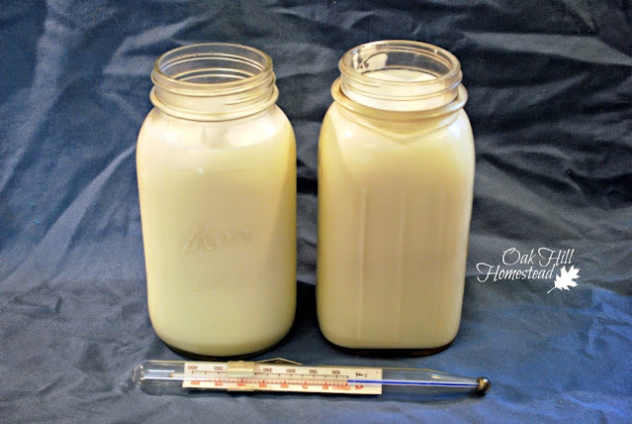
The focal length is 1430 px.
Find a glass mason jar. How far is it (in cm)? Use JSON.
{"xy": [217, 201], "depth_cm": 82.2}
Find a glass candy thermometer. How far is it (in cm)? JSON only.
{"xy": [295, 376], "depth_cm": 85.2}
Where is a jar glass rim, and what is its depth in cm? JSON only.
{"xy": [216, 52], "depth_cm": 86.0}
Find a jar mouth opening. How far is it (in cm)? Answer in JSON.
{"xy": [400, 74], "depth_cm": 85.6}
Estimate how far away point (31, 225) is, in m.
0.994
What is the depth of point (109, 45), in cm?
95.5
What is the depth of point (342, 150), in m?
0.824
